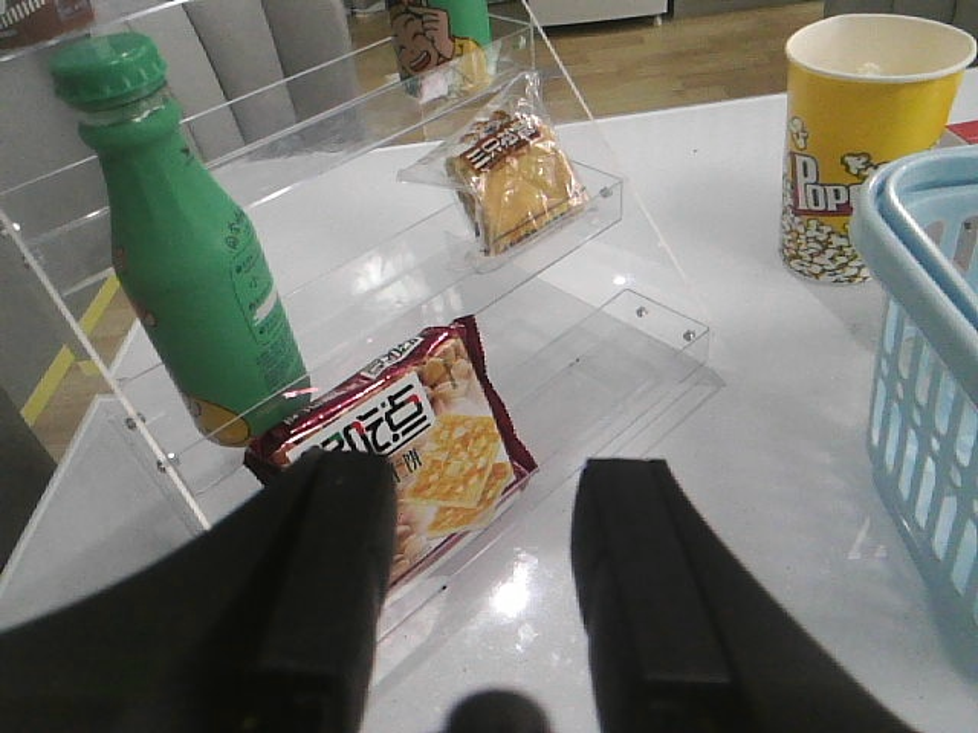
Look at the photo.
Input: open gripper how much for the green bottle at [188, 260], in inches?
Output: The green bottle at [188, 260]: about 2.4 inches.
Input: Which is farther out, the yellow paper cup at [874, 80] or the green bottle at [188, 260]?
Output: My answer is the yellow paper cup.
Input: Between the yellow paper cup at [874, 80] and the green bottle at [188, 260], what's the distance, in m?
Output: My estimate is 0.426 meters.
